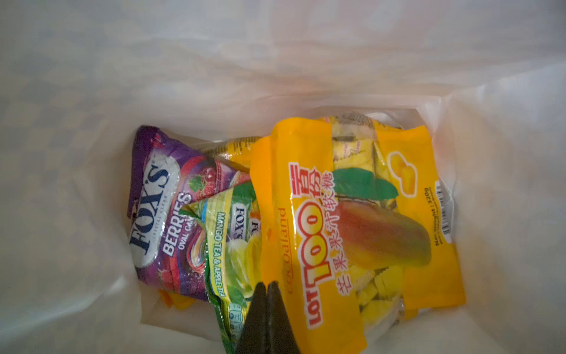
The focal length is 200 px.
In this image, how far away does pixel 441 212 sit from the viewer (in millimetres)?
164

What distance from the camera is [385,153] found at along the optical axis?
5.84 inches

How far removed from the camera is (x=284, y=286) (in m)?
0.11

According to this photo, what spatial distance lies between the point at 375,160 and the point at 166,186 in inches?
7.05

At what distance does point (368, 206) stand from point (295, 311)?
0.08 m

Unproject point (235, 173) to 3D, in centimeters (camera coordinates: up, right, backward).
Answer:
(0.4, -3.4, -18.8)

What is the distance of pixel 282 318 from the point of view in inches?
2.70

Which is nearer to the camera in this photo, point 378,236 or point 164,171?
point 378,236

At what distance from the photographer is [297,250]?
0.12 metres

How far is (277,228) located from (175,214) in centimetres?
11.0

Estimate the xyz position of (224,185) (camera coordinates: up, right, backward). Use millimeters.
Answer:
(-6, -42, -181)

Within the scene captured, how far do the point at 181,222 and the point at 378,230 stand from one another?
165mm

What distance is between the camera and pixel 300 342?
0.348ft

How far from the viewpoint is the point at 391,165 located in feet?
0.49

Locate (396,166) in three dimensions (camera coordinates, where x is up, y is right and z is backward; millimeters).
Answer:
(9, 96, -151)

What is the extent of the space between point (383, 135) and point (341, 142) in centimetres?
4.1

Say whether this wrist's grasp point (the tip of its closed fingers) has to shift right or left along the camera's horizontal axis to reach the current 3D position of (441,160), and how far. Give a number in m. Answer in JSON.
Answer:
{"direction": "right", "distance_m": 0.145}

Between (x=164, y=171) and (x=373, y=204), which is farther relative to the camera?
(x=164, y=171)

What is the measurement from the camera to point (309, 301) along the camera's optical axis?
0.11 m

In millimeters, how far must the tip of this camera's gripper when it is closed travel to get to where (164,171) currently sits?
145

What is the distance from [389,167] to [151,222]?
0.21 meters

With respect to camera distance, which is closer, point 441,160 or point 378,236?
point 378,236

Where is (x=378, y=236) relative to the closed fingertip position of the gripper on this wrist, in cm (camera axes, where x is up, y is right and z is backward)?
(1.2, 7.7, -4.7)

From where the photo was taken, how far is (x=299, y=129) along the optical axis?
120mm
